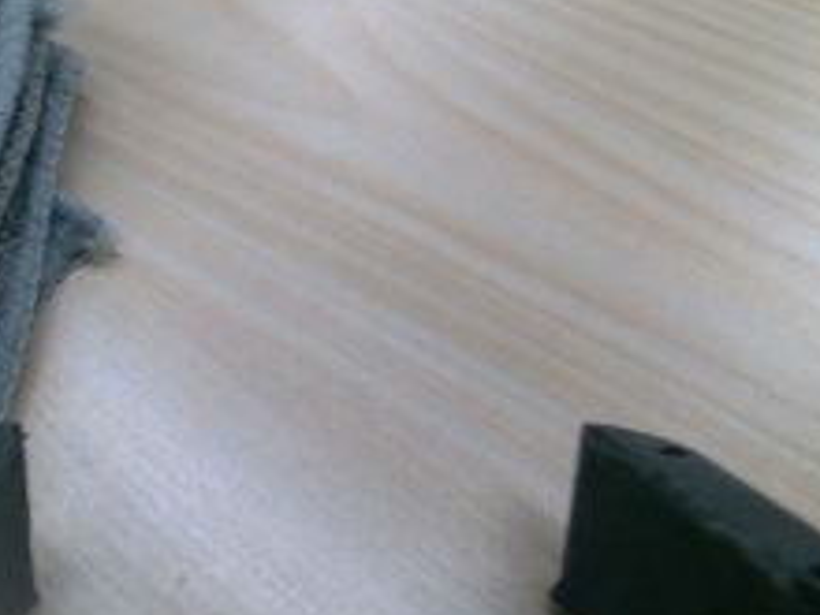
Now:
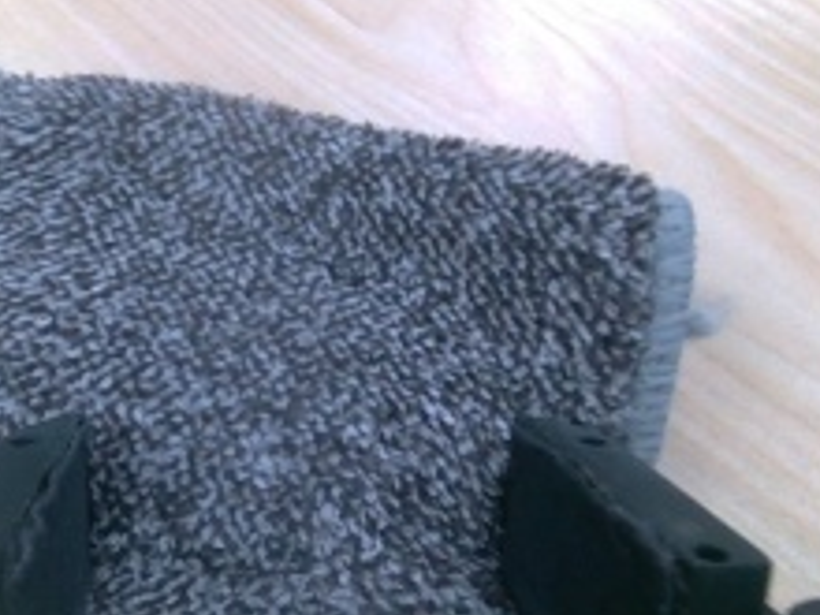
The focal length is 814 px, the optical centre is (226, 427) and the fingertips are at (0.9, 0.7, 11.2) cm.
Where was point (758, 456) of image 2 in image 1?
[175, 150]
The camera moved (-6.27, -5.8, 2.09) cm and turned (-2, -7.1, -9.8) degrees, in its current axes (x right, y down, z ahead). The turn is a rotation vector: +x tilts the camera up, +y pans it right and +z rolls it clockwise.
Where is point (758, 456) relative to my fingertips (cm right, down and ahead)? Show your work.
Match in image 1: (175, 150)
Lens distortion: small
With the camera's turn undone = (175, 150) rotated by (2, 7.1, 9.8) degrees = (327, 121)
Shift in x = 327 - 758 = -431 px
Pixels from centre = 327 - 226 = 101 px
Depth = (focal length * move right - pixels from centre * move ahead) / shift = (814 * (-6.27) - 101 * 2.09) / (-431) = (-5103.78 - 211.09) / (-431) = -5314.87 / (-431) = 12.3 cm
Right of the camera = (x - centre x) * depth / focal length = (758 - 226) * 12.3 / 814 = 8.0 cm
Down from the camera = (y - centre y) * depth / focal length = (456 - 427) * 12.3 / 814 = 0.4 cm
Offset = (right, down, depth) - fingertips = (8.0, 0.4, 12.3) - (0.9, 0.7, 11.2) = (7.1, -0.3, 1.1) cm
If I closed now, would that point be between the fingertips? no
